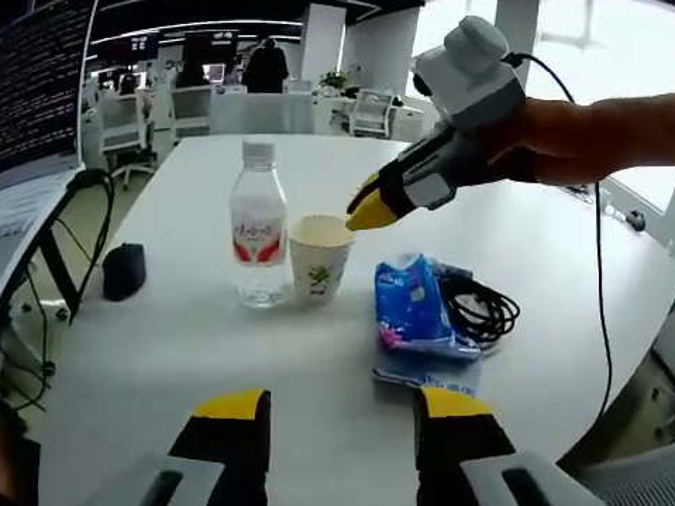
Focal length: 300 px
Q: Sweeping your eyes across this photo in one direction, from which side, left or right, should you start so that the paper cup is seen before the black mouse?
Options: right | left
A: right
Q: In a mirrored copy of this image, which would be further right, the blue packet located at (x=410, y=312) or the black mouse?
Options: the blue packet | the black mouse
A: the black mouse
